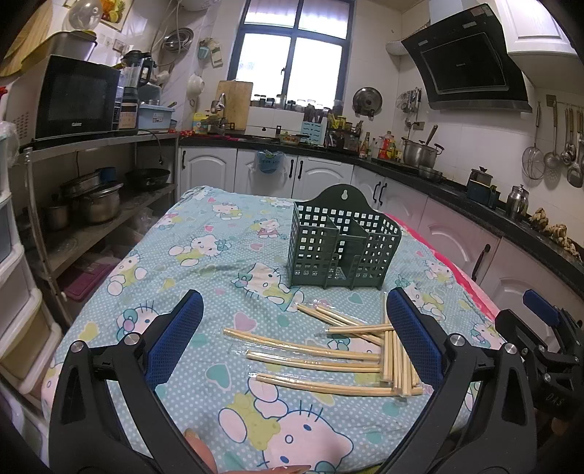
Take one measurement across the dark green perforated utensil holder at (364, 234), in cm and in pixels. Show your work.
True size: about 17.3 cm
Edges: (340, 286), (351, 186)
Apparent size = sqrt((351 - 340)^2 + (286 - 186)^2) = 101 px
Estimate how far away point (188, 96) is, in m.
1.456
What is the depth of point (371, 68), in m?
1.663
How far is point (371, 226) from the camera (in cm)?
40.4
